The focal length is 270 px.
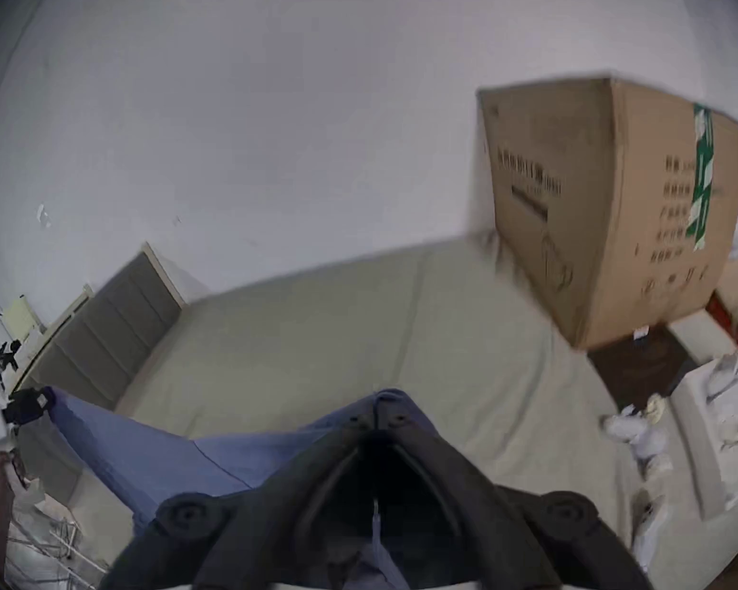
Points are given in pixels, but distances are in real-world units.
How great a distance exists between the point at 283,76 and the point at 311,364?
888mm

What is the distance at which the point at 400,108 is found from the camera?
0.723 m

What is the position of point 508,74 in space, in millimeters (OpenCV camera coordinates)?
(450, -712, 603)

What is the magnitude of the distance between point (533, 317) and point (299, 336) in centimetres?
61.3

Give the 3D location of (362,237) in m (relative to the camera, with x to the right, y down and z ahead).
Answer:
(-0.023, -0.215, 1.001)

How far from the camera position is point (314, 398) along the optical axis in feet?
1.823

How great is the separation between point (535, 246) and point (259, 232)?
95.9 cm

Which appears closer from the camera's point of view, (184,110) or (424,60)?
(424,60)

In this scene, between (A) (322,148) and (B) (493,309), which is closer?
(B) (493,309)

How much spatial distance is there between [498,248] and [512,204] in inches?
6.44

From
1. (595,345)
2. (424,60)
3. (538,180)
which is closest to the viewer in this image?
(595,345)

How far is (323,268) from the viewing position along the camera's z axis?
104.5 centimetres

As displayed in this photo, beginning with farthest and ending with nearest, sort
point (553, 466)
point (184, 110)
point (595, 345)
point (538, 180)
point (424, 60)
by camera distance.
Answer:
point (184, 110), point (424, 60), point (538, 180), point (595, 345), point (553, 466)

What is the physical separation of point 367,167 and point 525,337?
706mm

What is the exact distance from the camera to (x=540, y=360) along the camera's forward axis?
0.466 metres

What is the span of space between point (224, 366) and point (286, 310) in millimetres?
273

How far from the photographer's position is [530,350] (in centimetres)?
49.4

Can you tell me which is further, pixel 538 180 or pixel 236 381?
pixel 236 381

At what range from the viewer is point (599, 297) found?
0.379m

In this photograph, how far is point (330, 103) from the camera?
721mm

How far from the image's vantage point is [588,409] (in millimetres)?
348

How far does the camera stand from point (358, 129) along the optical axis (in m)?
0.772

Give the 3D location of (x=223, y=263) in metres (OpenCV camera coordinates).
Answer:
(-0.646, -0.141, 1.093)
